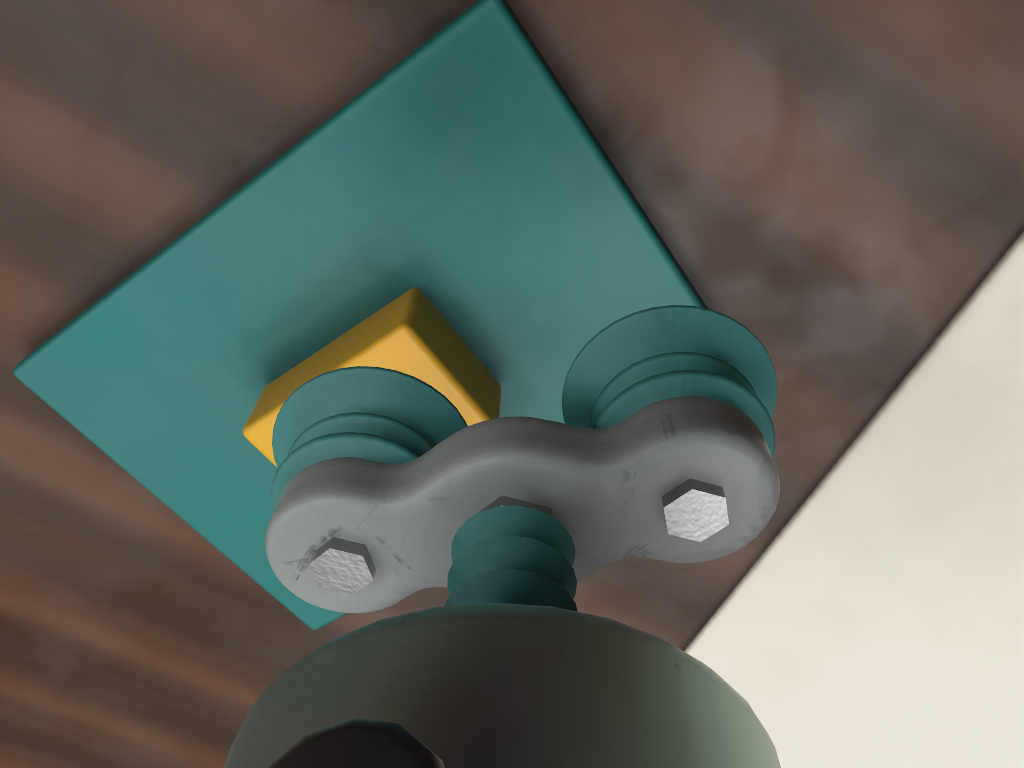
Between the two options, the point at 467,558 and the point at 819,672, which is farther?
the point at 819,672

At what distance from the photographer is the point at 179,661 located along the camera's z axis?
0.292 m

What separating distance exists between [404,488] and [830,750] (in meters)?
0.260

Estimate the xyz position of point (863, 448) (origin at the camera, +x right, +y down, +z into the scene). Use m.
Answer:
(0.098, 0.018, 0.234)

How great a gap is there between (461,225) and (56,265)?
4.18 inches

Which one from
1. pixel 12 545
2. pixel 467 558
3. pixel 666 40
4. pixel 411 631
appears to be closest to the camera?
pixel 411 631

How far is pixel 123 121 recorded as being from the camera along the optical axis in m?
0.194

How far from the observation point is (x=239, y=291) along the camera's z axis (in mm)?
205

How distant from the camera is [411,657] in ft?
0.209

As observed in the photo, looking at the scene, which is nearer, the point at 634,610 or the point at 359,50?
the point at 359,50

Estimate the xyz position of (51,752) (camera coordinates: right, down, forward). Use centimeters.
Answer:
(-17.6, 14.1, 32.1)

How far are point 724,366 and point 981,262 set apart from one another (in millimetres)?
127

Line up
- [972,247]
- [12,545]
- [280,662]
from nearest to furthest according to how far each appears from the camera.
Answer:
[972,247] → [12,545] → [280,662]

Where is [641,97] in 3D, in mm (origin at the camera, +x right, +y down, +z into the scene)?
(29, -64, 188)

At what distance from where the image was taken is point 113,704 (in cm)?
30.5

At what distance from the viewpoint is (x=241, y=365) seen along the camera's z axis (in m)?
0.216

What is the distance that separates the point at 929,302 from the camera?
0.213 meters

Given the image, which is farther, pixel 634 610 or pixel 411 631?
pixel 634 610

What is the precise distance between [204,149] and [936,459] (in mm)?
209

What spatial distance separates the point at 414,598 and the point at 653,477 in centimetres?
18.3

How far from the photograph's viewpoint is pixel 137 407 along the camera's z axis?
0.224 m

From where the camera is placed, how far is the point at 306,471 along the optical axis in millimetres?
117

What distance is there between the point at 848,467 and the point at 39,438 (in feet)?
0.760
